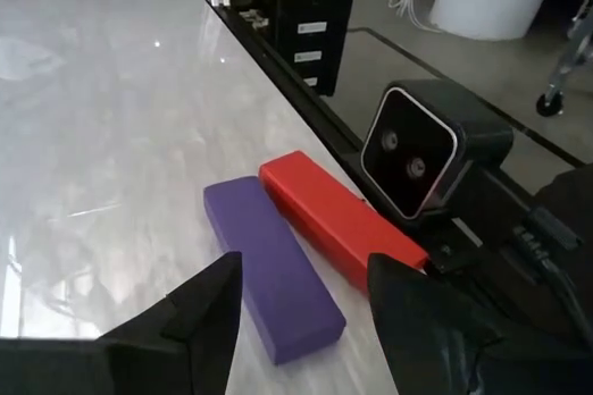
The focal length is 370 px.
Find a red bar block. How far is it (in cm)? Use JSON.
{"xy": [350, 233], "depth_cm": 13.8}
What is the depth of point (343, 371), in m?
0.118
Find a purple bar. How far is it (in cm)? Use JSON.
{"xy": [299, 321], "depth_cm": 11.3}
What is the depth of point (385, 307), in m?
0.091
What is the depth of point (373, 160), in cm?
16.5
